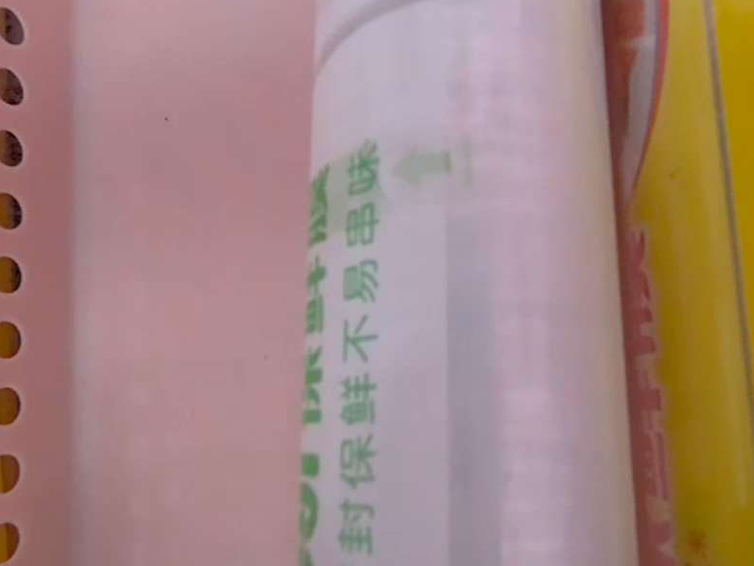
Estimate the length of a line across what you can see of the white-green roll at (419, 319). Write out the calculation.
Actual size ≈ 4.7 cm
Edge pixels: (304, 319), (620, 319)
Size in the image = 620 - 304 = 316 px
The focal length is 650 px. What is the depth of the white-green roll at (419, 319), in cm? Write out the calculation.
Depth = focal length * actual size / size in the image = 650 * 4.7 / 316 = 9.7 cm
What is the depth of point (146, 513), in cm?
16.8
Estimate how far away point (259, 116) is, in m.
0.168
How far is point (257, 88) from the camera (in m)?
0.169
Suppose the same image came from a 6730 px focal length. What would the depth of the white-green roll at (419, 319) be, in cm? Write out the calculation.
Depth = focal length * actual size / size in the image = 6730 * 4.7 / 316 = 100.1 cm
